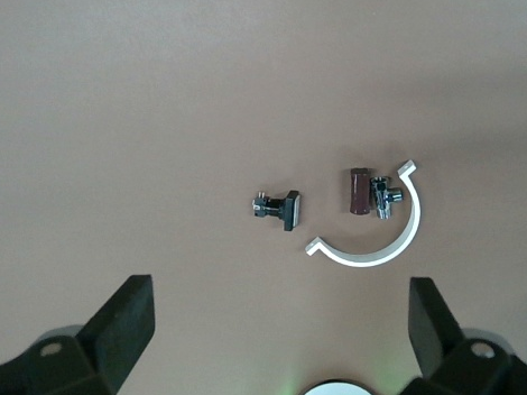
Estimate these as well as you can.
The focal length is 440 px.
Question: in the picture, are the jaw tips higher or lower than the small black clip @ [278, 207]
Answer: lower

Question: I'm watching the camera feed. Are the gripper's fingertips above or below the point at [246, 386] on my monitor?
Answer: above

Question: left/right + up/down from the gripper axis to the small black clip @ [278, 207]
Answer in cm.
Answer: 3.2 cm left; 7.5 cm down

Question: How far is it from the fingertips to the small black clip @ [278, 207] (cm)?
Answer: around 44.9 cm

